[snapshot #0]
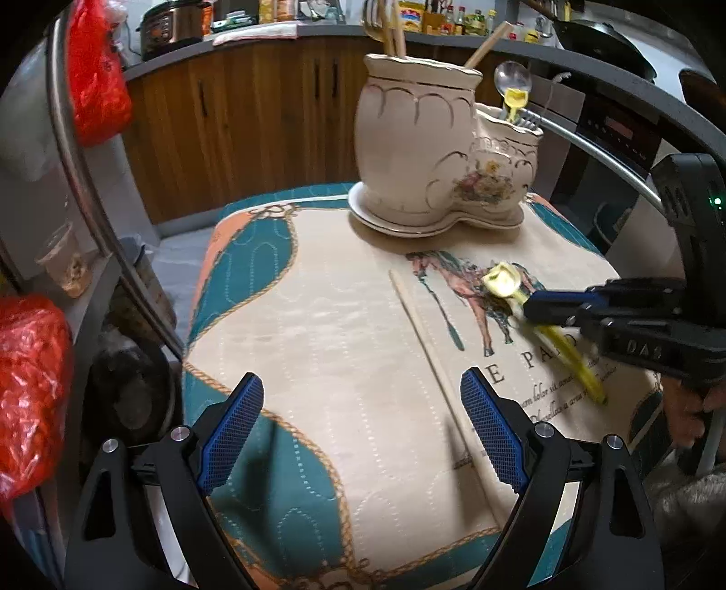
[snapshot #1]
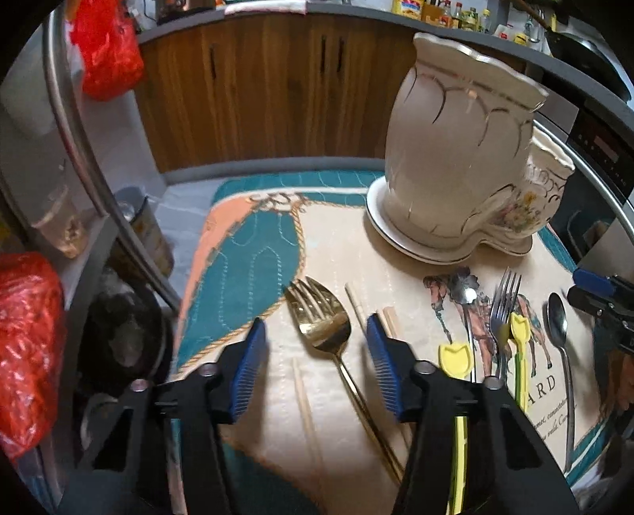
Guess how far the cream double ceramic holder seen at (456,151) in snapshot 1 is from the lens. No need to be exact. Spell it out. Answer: Ten centimetres
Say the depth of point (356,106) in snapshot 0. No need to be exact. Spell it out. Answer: Eighty-five centimetres
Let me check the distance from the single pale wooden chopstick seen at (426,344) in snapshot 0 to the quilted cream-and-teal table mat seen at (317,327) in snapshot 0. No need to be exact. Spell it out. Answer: Seven centimetres
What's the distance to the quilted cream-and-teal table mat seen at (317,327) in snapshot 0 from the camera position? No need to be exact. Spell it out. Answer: Eighteen centimetres
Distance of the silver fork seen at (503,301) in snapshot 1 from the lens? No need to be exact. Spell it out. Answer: Sixteen centimetres
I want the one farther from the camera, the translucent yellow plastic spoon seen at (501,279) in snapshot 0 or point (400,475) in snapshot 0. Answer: The translucent yellow plastic spoon seen at (501,279) in snapshot 0
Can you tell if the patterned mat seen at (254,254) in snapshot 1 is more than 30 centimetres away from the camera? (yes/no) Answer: No
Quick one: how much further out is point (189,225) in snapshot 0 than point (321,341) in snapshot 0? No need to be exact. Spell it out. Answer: Eighty-five centimetres
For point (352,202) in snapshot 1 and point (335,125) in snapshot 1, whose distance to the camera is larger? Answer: Point (335,125) in snapshot 1
